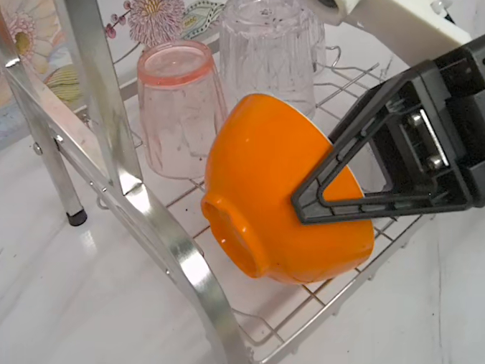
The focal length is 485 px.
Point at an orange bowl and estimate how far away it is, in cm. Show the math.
Pixel: (259, 178)
Edges: (231, 111), (320, 281)
Size in pixels = √((320 - 231)² + (281 - 111)²) = 192 px
Real size ≈ 10.1 cm
Distance = focal length × real size / size in pixels = 485 × 10.1 / 192 = 25.5 cm
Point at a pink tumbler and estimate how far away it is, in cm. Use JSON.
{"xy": [181, 110], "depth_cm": 34.4}
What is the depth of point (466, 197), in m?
0.222
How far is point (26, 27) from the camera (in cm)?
53.4
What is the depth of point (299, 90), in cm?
40.1
